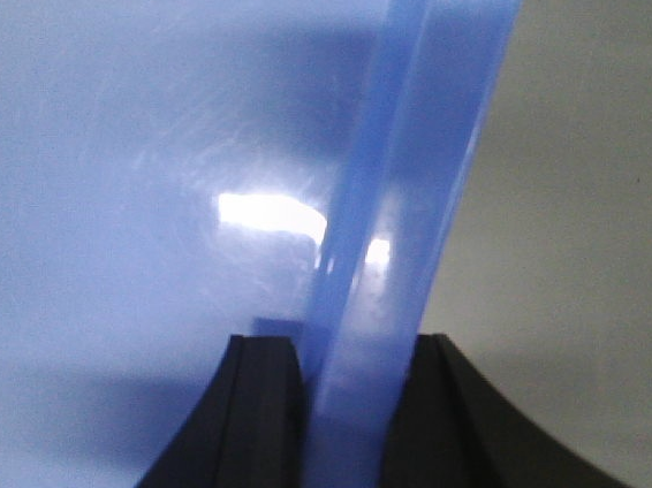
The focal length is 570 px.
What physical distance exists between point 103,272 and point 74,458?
0.157ft

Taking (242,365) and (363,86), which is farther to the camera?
(363,86)

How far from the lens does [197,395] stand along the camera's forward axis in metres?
0.144

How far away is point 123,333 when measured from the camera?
0.462 ft

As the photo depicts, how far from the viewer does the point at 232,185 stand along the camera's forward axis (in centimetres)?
13.6

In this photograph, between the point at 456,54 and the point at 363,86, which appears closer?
the point at 456,54

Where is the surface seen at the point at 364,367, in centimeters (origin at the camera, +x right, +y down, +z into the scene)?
(0.6, 1.9, 8.9)

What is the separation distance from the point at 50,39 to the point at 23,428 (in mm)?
95

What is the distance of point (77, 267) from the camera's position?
0.139m

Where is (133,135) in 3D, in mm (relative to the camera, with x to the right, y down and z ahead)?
(-46, -26, 135)

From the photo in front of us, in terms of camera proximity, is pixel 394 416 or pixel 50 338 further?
pixel 50 338

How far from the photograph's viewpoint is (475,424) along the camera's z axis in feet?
0.252

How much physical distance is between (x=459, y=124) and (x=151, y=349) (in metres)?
0.095

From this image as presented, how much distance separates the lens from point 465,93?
85 millimetres

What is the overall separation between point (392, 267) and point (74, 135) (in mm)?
88

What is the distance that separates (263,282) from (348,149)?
0.038 meters

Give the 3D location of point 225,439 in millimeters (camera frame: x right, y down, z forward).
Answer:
(-13, 26, 77)

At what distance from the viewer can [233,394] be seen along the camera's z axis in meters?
0.088

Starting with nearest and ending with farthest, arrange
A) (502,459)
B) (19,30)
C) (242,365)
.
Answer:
(502,459) → (242,365) → (19,30)

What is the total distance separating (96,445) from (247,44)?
4.14 inches

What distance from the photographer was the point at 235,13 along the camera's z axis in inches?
5.18

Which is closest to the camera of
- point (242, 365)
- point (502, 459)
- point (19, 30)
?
point (502, 459)

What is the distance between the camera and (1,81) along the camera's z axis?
0.134 metres
